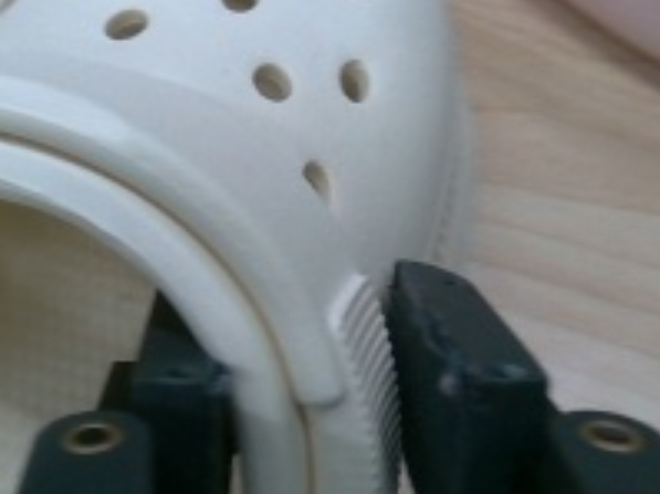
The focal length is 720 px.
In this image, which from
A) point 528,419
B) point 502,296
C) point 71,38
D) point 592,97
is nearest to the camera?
point 528,419

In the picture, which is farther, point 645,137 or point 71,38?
point 645,137

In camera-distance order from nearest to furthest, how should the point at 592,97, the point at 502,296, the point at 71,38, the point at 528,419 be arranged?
the point at 528,419, the point at 71,38, the point at 502,296, the point at 592,97

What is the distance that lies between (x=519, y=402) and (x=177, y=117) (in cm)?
4.7

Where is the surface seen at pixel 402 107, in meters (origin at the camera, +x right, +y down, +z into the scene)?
(0.011, -0.022, 0.118)

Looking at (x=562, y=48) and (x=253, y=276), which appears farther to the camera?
(x=562, y=48)

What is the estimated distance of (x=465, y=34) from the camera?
200 mm

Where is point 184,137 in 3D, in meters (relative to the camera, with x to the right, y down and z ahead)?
(-0.016, -0.012, 0.077)

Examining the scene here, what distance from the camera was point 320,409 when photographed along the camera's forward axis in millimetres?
78

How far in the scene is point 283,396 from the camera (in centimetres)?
7.8

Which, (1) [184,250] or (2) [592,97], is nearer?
(1) [184,250]

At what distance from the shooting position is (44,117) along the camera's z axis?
2.83 inches

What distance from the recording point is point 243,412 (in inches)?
3.06

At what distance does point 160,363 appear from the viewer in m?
0.074

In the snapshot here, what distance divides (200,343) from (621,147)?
0.463ft

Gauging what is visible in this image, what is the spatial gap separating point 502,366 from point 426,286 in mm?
21

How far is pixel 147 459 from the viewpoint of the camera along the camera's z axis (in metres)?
0.065

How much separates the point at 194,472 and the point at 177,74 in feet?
0.170

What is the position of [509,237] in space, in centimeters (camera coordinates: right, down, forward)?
(4.2, -0.2, 17.6)

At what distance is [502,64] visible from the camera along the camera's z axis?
0.195 m

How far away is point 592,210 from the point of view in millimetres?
179

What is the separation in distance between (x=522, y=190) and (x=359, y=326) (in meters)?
0.109

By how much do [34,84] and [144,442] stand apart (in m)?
0.039
